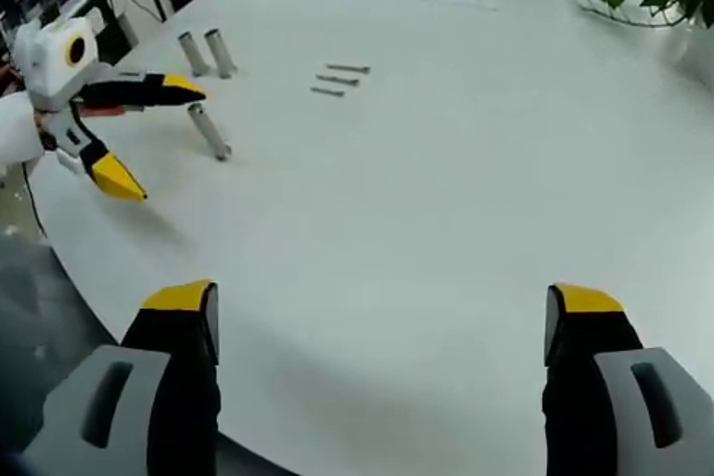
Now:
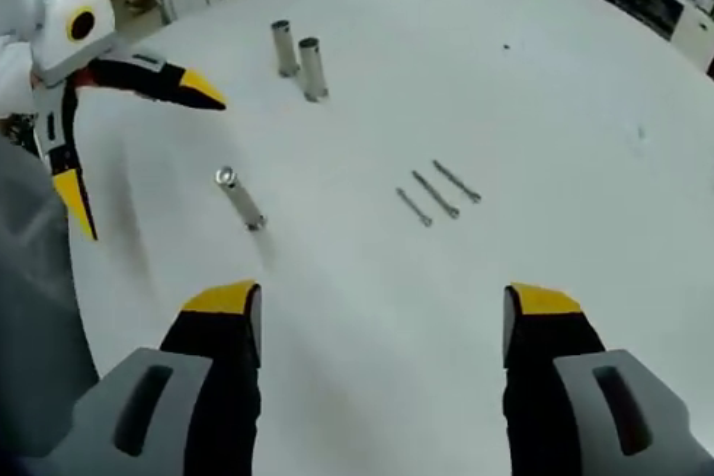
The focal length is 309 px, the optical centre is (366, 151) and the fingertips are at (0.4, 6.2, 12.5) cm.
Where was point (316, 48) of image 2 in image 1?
[218, 35]
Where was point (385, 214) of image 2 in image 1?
[308, 106]
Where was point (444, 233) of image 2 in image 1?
[354, 100]
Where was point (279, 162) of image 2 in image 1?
[223, 117]
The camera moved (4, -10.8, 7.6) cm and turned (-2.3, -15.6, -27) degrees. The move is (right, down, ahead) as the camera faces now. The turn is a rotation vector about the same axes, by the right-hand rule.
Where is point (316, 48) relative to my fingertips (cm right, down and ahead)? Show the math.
Match in image 1: (218, 35)
Lens distortion: too large to triangulate
Depth by eye ≈ 26.6 cm
Right of the camera ≈ -4.6 cm
Down from the camera ≈ -9.3 cm
Offset = (right, down, depth) - fingertips = (-4.6, -9.3, 26.6) - (0.4, 6.2, 12.5) = (-5.0, -15.5, 14.1) cm
Between the fingers? no
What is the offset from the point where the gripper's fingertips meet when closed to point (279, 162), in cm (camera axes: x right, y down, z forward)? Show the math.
Match in image 1: (223, 117)
Lens distortion: too large to triangulate
Depth by eye ≈ 26.0 cm
Right of the camera ≈ -7.6 cm
Down from the camera ≈ 0.9 cm
Offset = (right, down, depth) - fingertips = (-7.6, 0.9, 26.0) - (0.4, 6.2, 12.5) = (-8.0, -5.3, 13.5) cm
Between the fingers? no
